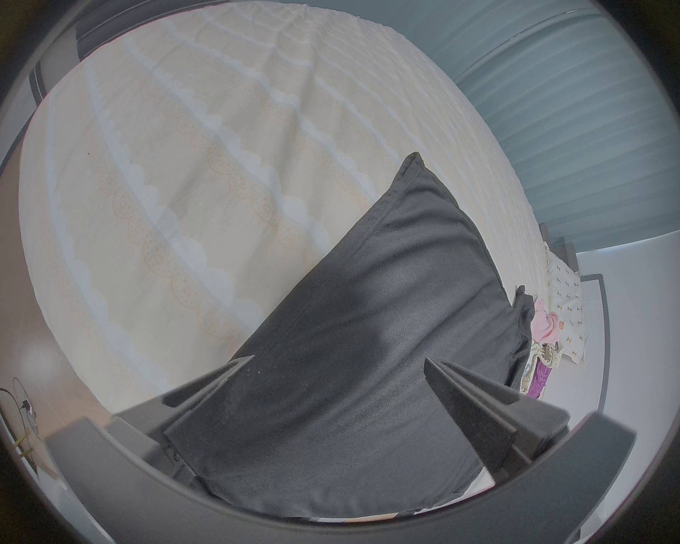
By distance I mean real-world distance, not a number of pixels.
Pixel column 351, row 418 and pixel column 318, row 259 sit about 13.3 centimetres from each other.
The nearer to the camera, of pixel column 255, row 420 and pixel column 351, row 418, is pixel column 255, row 420.
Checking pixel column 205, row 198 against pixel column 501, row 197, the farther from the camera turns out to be pixel column 501, row 197.
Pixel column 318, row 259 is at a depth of 13.8 centimetres.
